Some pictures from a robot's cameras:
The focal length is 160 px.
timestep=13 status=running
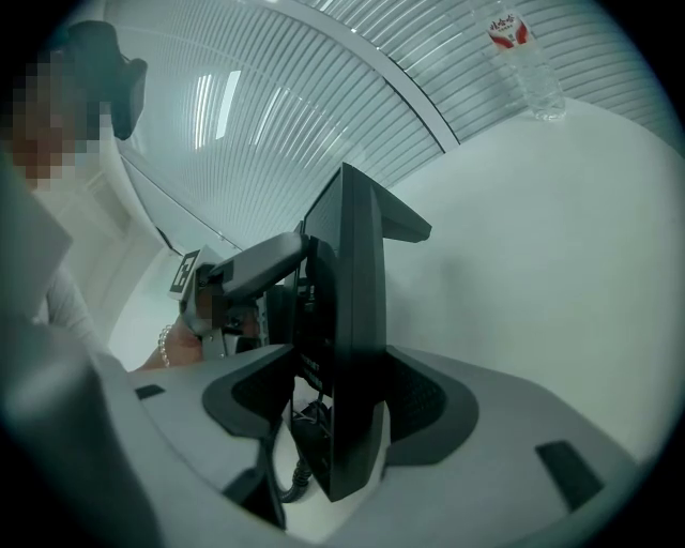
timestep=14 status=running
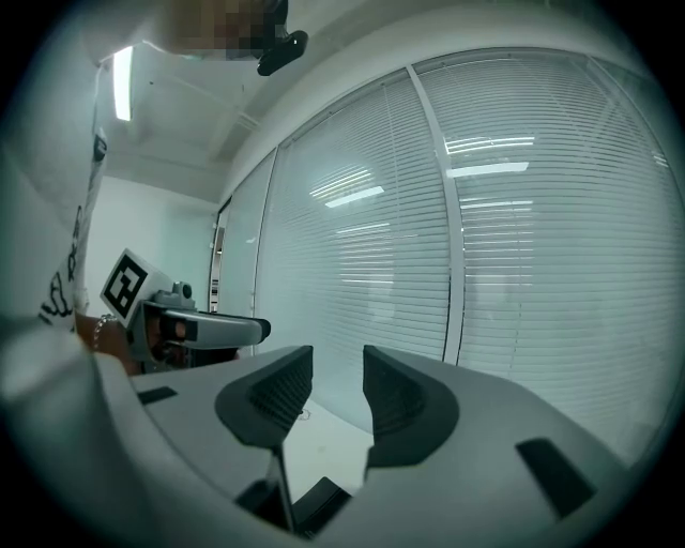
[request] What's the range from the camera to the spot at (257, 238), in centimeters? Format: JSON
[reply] {"estimate_cm": 105.9}
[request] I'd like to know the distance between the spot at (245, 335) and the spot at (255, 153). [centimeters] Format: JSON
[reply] {"estimate_cm": 215.4}
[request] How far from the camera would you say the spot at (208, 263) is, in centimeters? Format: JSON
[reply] {"estimate_cm": 222.6}
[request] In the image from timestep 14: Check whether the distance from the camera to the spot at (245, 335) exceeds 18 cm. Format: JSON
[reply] {"estimate": false}
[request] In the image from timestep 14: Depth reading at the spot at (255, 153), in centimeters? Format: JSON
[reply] {"estimate_cm": 147.6}
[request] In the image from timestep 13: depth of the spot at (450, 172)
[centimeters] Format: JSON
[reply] {"estimate_cm": 21.7}
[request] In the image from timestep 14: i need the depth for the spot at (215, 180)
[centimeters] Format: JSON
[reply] {"estimate_cm": 231.9}
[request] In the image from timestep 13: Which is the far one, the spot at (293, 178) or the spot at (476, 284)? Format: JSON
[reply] {"estimate": "spot at (293, 178)"}
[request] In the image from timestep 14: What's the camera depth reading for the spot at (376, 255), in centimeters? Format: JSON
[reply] {"estimate_cm": 54.2}
